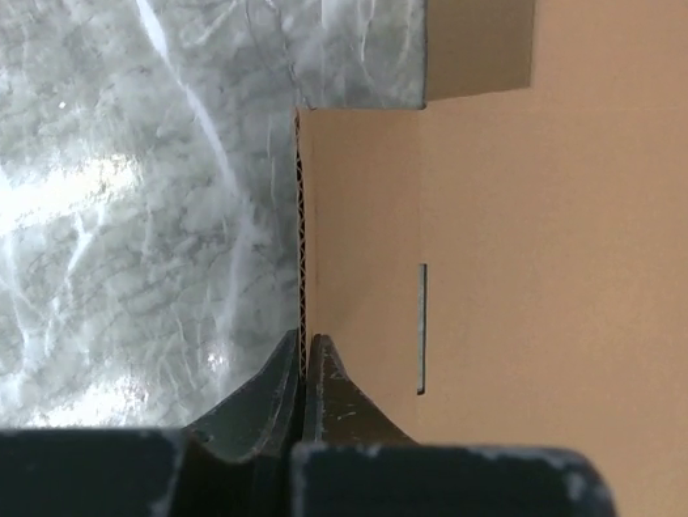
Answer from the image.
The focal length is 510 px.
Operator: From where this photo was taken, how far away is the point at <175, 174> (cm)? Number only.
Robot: 17.9
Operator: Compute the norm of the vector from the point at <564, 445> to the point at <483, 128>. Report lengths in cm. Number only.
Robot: 16.6
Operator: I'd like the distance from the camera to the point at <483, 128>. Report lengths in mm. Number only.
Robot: 210
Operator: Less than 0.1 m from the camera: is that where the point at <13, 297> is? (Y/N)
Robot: N
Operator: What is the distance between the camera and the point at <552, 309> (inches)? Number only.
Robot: 9.4
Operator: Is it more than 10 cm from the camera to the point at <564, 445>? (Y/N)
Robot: Y
